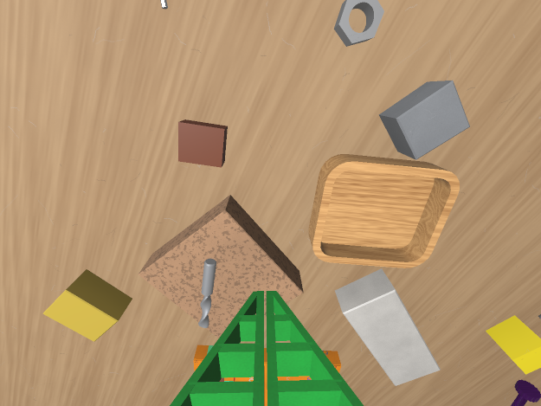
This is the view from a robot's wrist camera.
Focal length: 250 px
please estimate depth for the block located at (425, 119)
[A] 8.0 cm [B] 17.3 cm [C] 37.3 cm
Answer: B
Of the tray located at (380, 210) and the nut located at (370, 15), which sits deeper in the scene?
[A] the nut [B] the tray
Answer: B
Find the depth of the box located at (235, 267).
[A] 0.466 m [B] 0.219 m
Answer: B
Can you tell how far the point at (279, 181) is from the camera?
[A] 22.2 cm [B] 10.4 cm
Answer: A
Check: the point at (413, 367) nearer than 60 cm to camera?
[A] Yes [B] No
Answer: A
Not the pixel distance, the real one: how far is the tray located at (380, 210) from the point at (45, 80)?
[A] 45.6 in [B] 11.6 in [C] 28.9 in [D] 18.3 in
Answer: B
